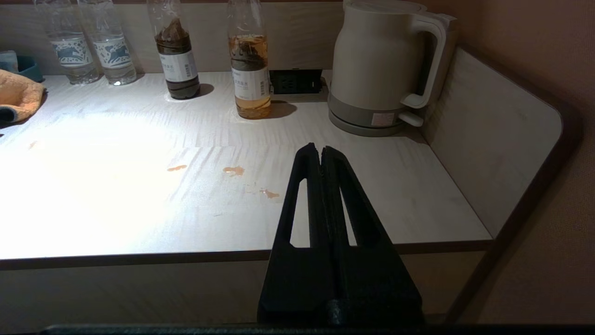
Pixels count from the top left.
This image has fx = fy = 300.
Measured from the camera, the spot at (372, 90) is 44.4 centimeters away.
The camera sees the spot at (162, 308) at a depth of 37.2 centimeters.
From the viewpoint of this photo, the spot at (261, 207) is 36.9 centimeters away.
Of the spot at (63, 216) and the spot at (573, 218), the one nearer the lens is the spot at (573, 218).
The segment joining the spot at (573, 218) and the spot at (454, 272) has a length of 13.9 centimeters.
The camera sees the spot at (422, 277) at a depth of 36.4 centimeters.
